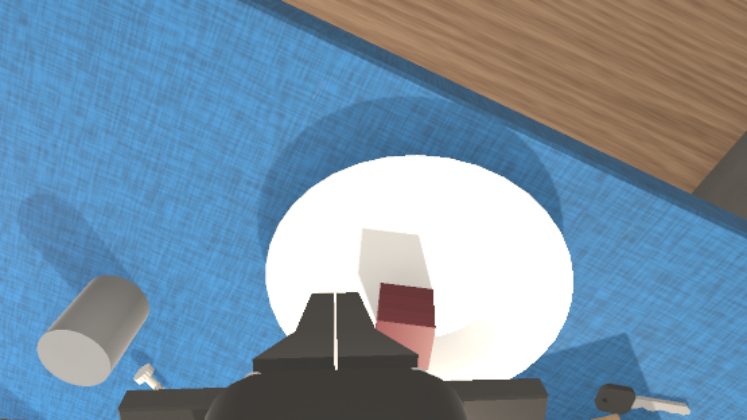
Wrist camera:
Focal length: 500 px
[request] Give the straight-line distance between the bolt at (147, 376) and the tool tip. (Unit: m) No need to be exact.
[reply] roughly 0.22 meters
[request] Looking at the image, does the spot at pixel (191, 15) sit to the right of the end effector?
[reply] no
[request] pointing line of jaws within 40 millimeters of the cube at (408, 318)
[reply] no
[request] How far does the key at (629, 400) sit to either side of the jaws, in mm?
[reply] 170 millimeters right
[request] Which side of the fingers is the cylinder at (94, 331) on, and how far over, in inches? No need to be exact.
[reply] 5 inches left
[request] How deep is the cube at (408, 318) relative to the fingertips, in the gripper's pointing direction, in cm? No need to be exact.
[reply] roughly 8 centimeters
